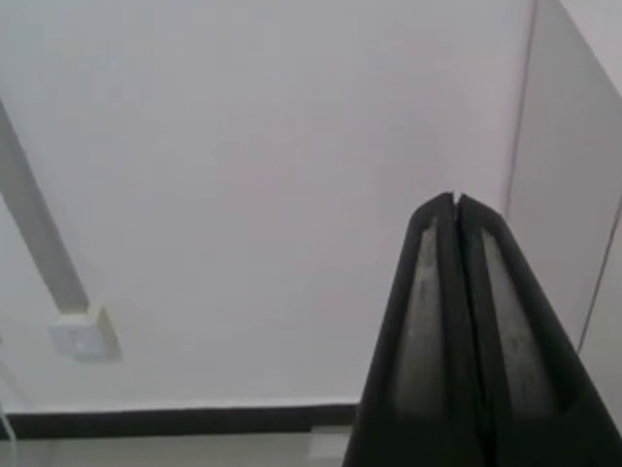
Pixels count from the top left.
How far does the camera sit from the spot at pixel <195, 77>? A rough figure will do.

64 cm

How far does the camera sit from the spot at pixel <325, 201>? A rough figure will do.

73 cm

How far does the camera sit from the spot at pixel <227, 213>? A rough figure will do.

75 cm

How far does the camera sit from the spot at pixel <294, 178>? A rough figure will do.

71 cm

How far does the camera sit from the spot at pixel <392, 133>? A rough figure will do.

67 cm

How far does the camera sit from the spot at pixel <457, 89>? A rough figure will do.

63 cm

